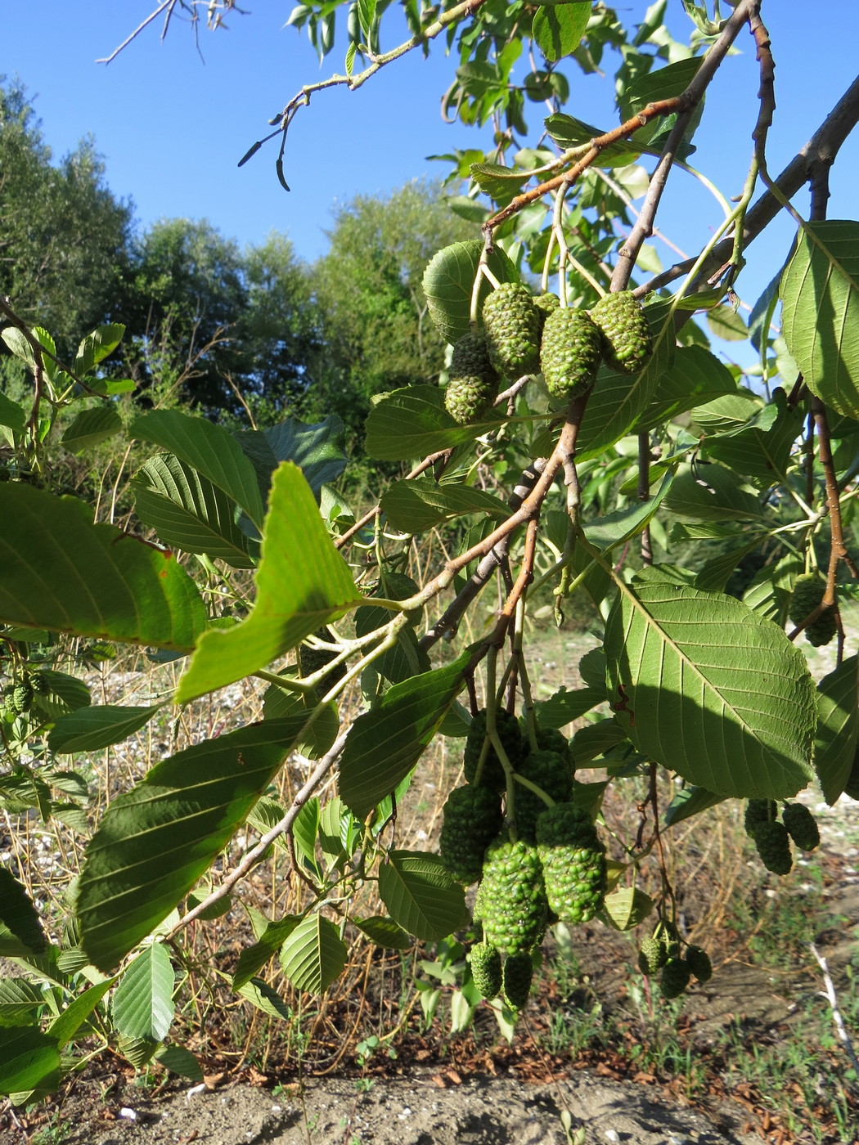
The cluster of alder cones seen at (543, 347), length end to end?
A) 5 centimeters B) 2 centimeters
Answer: A) 5 centimeters
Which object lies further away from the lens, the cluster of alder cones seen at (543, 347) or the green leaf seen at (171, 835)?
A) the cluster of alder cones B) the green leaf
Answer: A) the cluster of alder cones
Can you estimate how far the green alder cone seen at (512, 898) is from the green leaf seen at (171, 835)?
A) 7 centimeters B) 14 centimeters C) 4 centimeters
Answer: A) 7 centimeters
